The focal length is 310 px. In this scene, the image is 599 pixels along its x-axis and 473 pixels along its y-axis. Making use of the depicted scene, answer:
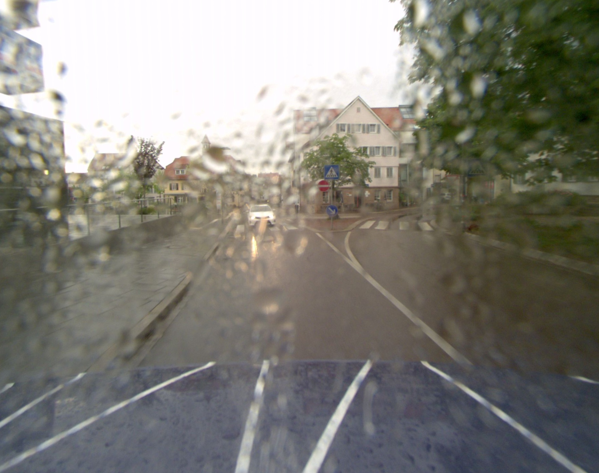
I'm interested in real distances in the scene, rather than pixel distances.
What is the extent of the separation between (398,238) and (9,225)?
1444cm

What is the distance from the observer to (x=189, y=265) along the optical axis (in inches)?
314

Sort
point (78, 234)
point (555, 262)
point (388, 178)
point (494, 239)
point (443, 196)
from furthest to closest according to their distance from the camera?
point (443, 196) > point (388, 178) > point (494, 239) > point (78, 234) > point (555, 262)

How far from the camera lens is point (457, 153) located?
66.6ft

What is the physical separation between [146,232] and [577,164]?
15437 mm

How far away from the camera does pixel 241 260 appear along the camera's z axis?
9210 millimetres

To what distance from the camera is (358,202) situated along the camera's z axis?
39771mm

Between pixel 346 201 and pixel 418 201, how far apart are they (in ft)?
57.6

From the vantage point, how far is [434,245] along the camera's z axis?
1114 cm

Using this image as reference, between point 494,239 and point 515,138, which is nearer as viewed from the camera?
point 494,239

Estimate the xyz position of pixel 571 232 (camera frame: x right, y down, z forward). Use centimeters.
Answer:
(860, -20, 1087)

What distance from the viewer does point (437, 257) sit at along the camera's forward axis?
9.02 m

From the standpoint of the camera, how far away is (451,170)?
80.4 feet

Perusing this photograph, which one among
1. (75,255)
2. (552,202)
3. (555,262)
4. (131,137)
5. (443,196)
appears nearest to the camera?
(75,255)

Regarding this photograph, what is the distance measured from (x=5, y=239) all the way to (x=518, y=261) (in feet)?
47.1

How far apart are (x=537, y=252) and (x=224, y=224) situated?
62.7ft

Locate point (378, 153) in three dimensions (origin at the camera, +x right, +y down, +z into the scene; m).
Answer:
(9.31, -10.01, 37.39)

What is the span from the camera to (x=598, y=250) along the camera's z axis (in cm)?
813

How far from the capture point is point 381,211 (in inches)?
1341

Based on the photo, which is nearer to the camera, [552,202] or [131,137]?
[131,137]

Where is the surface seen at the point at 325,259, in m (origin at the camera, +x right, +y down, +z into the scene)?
(0.68, 0.61, 8.78)

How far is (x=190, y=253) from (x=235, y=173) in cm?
5243

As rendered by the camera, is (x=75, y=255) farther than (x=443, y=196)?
No
